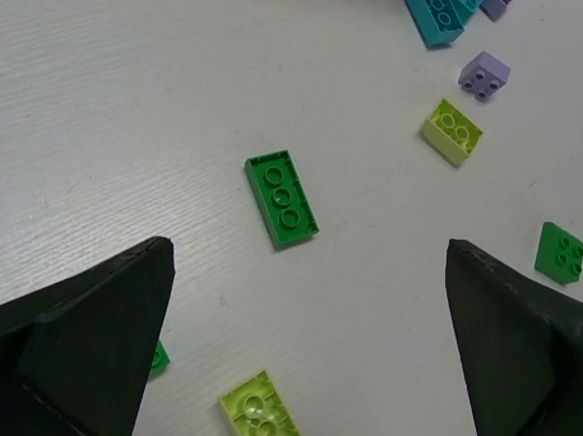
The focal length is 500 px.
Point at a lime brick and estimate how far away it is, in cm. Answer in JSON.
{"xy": [259, 418], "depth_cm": 28.8}
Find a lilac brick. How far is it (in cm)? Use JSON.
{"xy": [485, 74], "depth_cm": 44.4}
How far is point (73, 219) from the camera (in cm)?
30.3
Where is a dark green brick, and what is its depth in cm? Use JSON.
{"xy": [290, 221], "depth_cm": 34.9}
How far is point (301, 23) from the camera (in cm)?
41.9
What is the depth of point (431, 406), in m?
0.35
